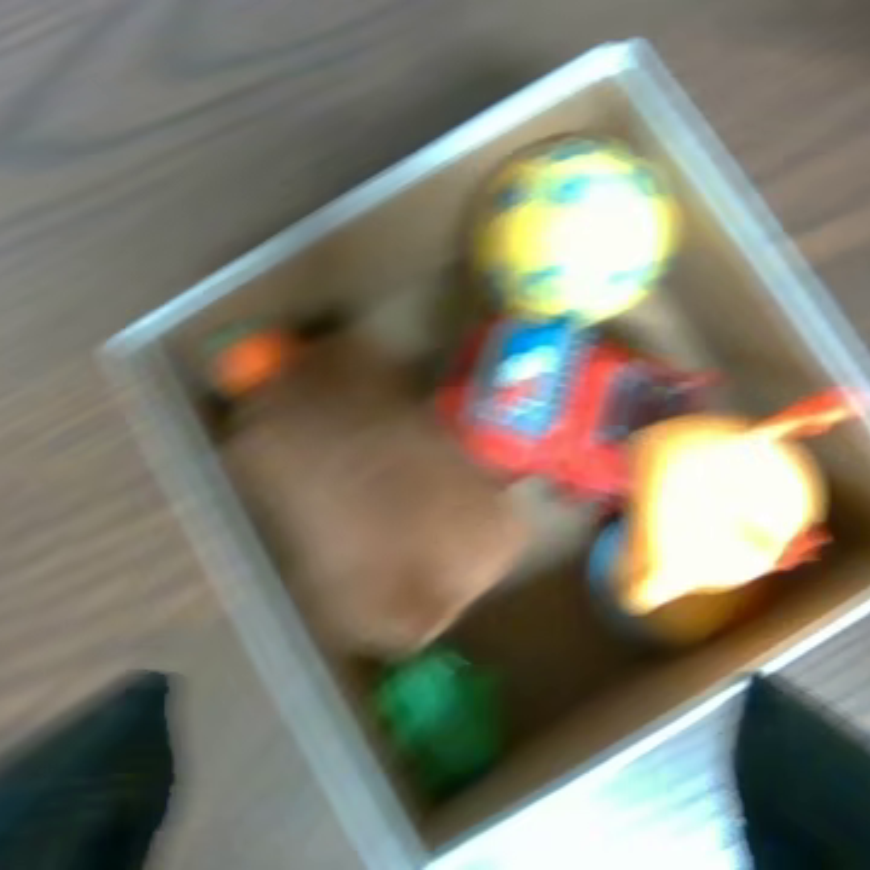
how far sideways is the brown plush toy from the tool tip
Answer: left by 0.5 inches
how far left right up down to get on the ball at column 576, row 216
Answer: right by 1.7 inches, up by 1.0 inches
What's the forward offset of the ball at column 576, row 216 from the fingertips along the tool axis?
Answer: 7.5 inches
